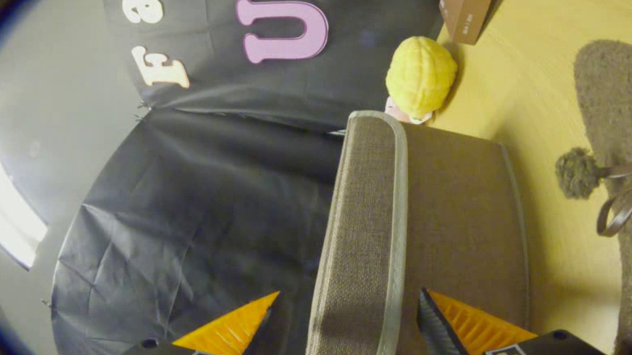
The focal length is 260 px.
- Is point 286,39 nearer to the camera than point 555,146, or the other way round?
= point 555,146
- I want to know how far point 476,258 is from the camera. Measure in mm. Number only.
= 160
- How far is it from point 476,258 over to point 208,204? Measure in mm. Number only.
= 878
